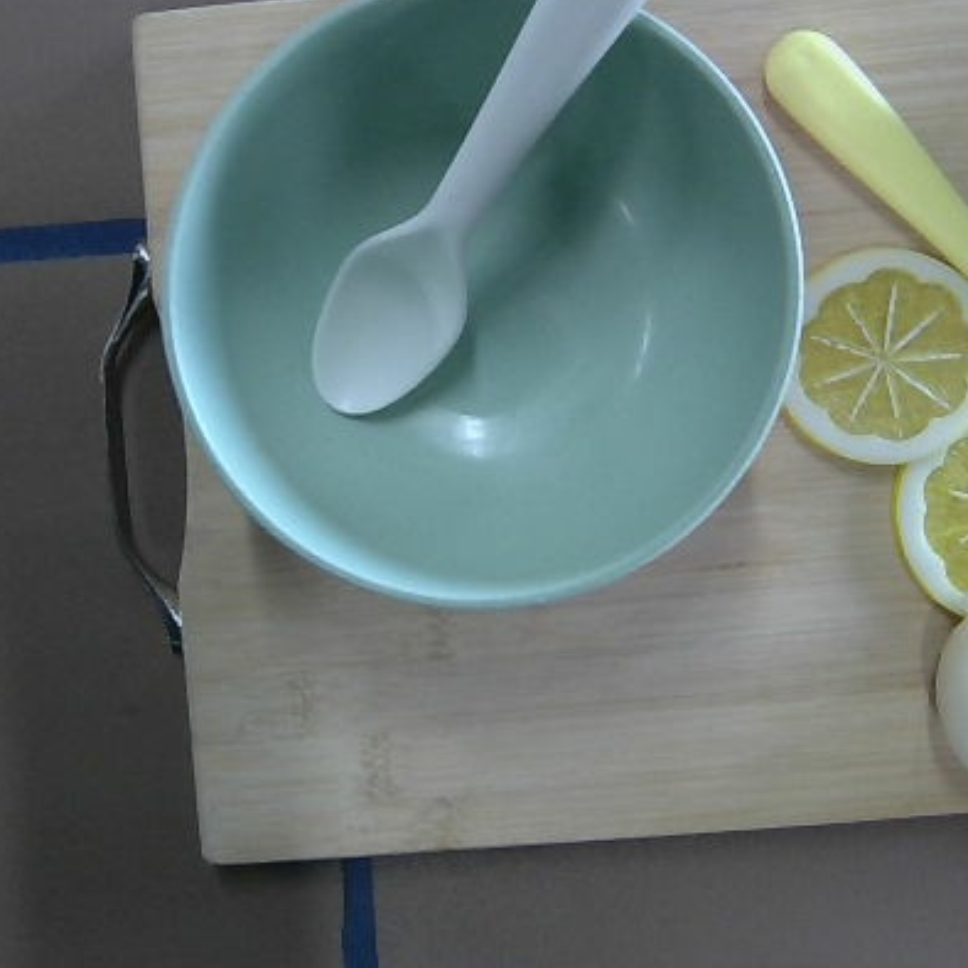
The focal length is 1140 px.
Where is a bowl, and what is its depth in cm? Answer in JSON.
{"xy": [605, 396], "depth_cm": 28.2}
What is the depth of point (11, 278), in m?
0.334
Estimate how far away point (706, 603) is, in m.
0.311
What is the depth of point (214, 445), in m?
0.247
